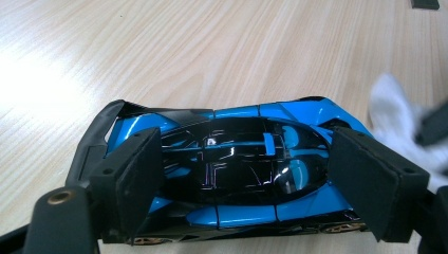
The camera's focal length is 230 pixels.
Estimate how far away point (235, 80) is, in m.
0.173
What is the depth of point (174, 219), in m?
0.084
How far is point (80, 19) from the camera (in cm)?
23.6
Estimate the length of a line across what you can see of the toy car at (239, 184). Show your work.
True size ≈ 5.6 cm
Opposite edges: (235, 108), (243, 236)
Size in pixels = √((243 - 235)² + (236 - 108)²) = 128 px
